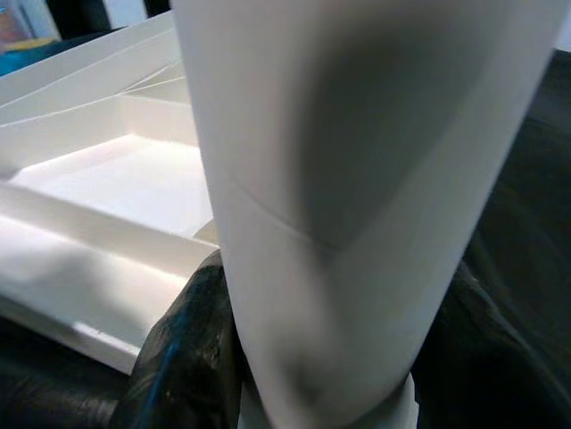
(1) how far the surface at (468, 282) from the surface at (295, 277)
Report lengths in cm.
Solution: 3.5 centimetres
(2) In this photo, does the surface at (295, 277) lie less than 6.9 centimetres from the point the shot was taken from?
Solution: yes
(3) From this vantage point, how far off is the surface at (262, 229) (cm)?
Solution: 5.1 centimetres
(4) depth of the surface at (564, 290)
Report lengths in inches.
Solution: 7.0 inches
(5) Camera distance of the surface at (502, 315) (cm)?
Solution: 6.0 centimetres
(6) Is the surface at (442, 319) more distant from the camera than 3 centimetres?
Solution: yes
